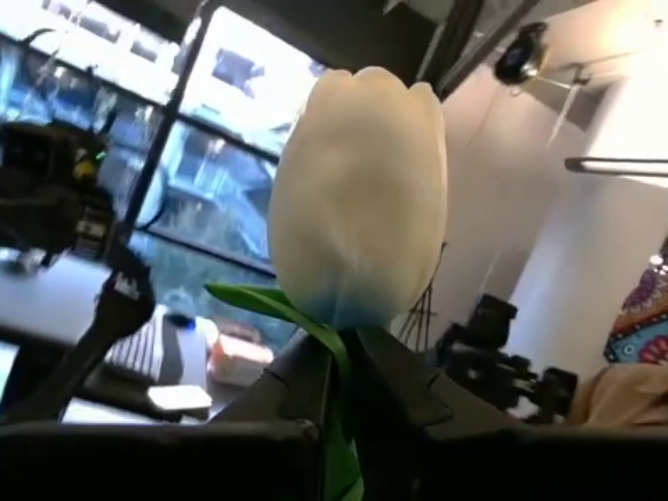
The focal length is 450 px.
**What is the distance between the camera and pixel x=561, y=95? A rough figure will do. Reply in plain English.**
The camera is 3.6 meters from pixel x=561, y=95.

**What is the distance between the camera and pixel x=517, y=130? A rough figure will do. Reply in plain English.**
The camera is 3.7 meters from pixel x=517, y=130.

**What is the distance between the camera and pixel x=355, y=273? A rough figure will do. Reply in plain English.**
The camera is 0.1 meters from pixel x=355, y=273.

